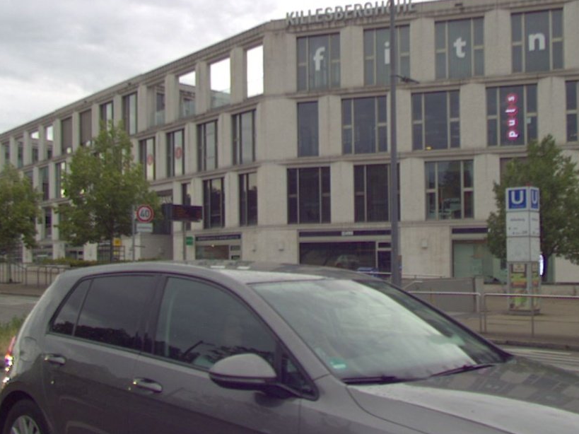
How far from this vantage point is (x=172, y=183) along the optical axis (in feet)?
170

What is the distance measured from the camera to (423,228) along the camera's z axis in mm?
40314

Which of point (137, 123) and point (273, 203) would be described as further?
point (137, 123)

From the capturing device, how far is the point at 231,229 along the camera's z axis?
152 ft

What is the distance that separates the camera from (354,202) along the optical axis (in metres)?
42.1

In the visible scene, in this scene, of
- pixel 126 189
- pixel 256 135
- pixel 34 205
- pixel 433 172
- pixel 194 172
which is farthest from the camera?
pixel 194 172

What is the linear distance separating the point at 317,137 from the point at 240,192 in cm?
618

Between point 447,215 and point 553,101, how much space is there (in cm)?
830

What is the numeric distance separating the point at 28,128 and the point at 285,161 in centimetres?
4217

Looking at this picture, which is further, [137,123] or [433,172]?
[137,123]

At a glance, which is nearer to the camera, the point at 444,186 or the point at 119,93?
the point at 444,186

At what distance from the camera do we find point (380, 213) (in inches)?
1648

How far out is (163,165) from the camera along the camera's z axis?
2094 inches

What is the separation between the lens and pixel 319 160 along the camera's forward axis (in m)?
42.5

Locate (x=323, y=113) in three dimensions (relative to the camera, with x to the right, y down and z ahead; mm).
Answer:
(2070, -6064, 42659)

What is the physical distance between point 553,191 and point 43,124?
55.1 metres

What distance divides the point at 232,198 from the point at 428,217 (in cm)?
1305

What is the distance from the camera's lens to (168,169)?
53375 millimetres

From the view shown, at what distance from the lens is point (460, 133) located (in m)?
40.3

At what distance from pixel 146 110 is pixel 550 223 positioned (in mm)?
36253

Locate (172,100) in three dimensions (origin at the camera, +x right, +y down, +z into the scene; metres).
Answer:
(-8.68, -8.41, 52.50)

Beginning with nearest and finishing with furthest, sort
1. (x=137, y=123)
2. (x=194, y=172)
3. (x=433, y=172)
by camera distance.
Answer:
(x=433, y=172)
(x=194, y=172)
(x=137, y=123)

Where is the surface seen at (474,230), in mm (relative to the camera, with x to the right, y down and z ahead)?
(10356, 741, 39529)
